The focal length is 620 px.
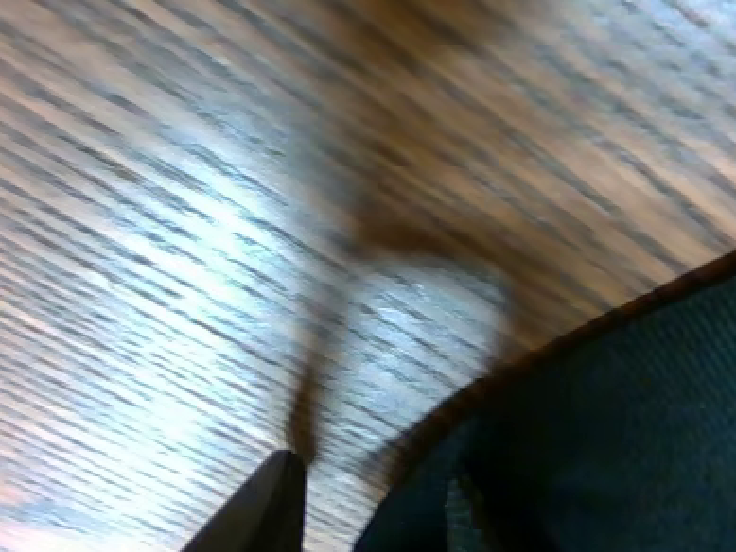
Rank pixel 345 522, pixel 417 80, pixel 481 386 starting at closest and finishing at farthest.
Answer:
pixel 417 80 < pixel 481 386 < pixel 345 522

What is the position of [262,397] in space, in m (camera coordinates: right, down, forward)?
(-0.016, 0.018, 0.093)

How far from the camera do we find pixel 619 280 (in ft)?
0.244

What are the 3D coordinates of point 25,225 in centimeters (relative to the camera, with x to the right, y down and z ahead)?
(-4.5, -0.7, 8.1)

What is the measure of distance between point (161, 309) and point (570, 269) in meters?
0.054

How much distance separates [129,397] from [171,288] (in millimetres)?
24

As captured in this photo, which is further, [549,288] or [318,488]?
[318,488]

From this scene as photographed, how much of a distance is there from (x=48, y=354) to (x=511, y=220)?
0.071 meters

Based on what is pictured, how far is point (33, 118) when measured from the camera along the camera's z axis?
72 millimetres

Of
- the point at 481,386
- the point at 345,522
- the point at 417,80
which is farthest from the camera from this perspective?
the point at 345,522

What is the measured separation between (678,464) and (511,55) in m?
0.063

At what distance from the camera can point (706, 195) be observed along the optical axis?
0.221ft

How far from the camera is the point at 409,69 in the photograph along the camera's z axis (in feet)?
0.208

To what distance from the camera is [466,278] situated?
77 mm

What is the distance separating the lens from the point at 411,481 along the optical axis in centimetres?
9.5

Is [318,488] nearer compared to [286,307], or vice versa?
[286,307]

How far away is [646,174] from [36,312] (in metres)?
0.083

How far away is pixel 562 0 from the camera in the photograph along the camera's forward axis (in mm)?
58

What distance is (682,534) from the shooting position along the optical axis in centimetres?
9.5

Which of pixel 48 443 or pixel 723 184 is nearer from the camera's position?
pixel 723 184

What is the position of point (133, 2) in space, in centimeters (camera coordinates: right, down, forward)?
(-2.4, -2.8, 6.3)

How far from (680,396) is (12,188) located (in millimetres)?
91

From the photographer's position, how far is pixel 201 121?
70 mm
